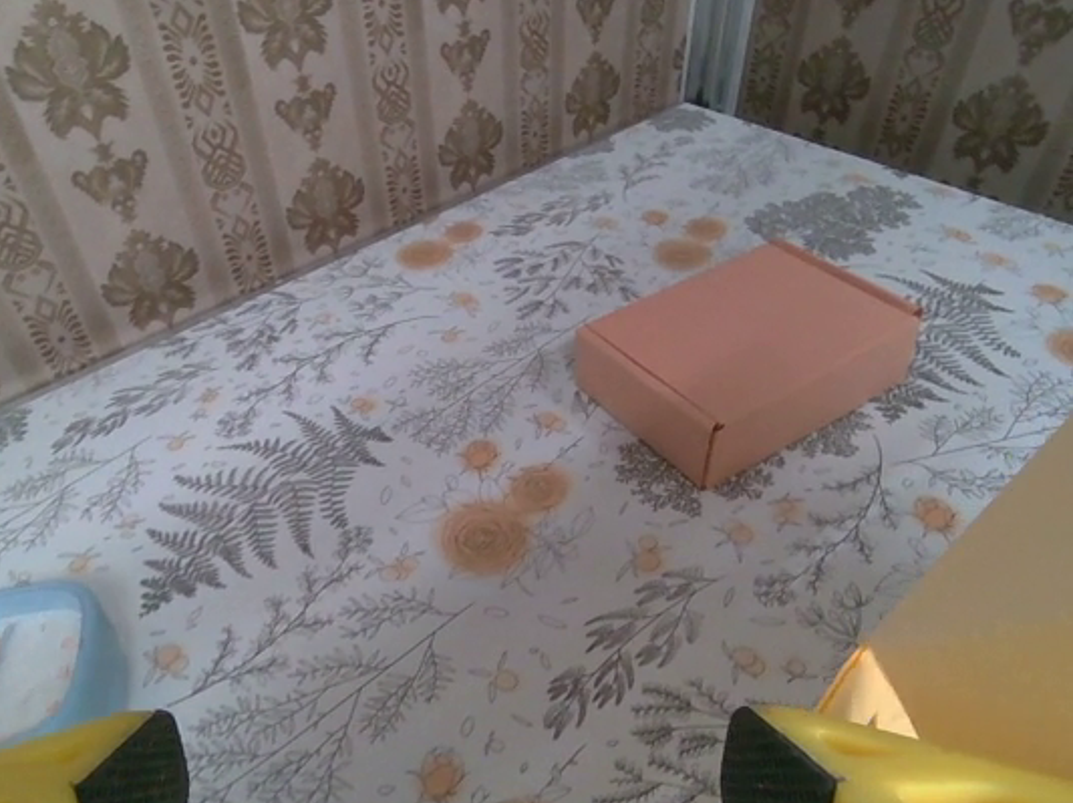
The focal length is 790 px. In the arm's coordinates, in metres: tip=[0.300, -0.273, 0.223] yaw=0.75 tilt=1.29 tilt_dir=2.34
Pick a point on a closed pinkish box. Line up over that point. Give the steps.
Closed pinkish box: pixel (745, 359)
Where the gripper would land: below the picture
Gap right in the picture ≈ 0.141 m
Gap up in the picture ≈ 0.280 m
Picture right, in the arm's axes = (cos(yaw), sin(yaw)) = (cos(0.75), sin(0.75)) = (0.732, 0.682)
Picture up, in the arm's axes = (-sin(yaw), cos(yaw)) = (-0.682, 0.732)
Move = gap right · picture right + gap up · picture up = 0.141 · (0.732, 0.682) + 0.280 · (-0.682, 0.732) = (-0.088, 0.301) m
New position = tip + move = (0.300, -0.273) + (-0.088, 0.301) = (0.212, 0.028) m
Distance to move = √((-0.088)² + 0.301²) = 0.314 m
Already lined up (within 0.02 m)? 0.314 ≥ 0.02, so no
